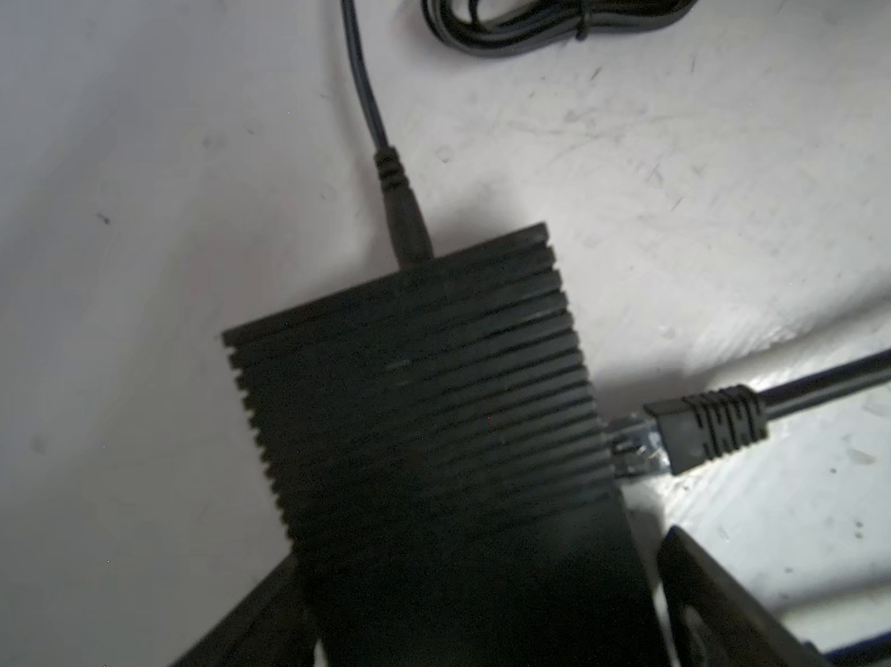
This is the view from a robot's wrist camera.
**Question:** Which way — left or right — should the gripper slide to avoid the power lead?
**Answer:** right

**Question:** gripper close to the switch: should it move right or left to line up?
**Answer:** left

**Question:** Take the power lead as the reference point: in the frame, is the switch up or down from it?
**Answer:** down

